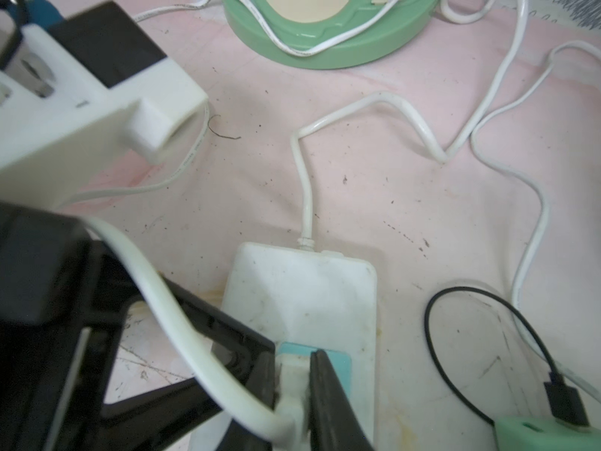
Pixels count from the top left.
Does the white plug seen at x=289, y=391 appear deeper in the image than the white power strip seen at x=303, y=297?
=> No
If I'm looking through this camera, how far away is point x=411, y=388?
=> 14.1 centimetres
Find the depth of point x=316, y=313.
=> 14.1 centimetres
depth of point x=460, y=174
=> 18.9 centimetres
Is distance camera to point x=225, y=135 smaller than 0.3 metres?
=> Yes
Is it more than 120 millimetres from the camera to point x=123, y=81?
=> No
